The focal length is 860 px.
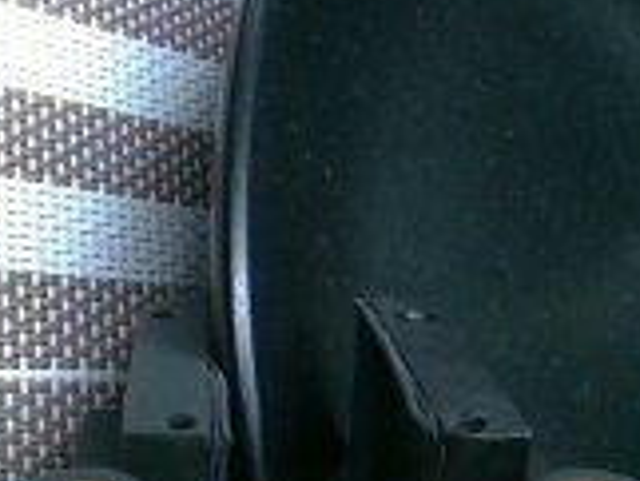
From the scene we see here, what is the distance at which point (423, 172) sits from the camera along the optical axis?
0.143m

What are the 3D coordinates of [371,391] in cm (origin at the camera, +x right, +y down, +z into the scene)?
(0.5, 1.6, 9.2)

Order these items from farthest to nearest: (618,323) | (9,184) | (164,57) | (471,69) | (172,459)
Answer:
1. (618,323)
2. (471,69)
3. (164,57)
4. (9,184)
5. (172,459)

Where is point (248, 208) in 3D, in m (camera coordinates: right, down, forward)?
(-0.007, -0.003, 0.084)

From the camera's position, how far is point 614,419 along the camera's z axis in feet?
0.579

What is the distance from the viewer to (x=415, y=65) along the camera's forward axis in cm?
14.5

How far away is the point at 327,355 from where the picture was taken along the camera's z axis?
0.339ft

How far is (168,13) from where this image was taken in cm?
12.4

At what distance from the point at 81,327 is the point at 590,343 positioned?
112 millimetres

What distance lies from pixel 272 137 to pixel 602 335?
0.104 meters

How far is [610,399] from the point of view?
0.177 meters

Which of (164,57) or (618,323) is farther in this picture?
(618,323)

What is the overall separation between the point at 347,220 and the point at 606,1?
10.9 centimetres

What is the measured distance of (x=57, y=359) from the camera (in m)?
0.097

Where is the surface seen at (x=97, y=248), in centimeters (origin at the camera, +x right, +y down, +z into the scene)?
(-2.8, 0.1, 10.5)

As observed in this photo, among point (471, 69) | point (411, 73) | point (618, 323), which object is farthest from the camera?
point (618, 323)

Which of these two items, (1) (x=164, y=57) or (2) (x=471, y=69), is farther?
(2) (x=471, y=69)

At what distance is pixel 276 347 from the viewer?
0.094 m

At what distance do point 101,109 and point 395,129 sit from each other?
4.8cm

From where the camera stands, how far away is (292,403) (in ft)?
0.308

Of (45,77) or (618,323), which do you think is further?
(618,323)
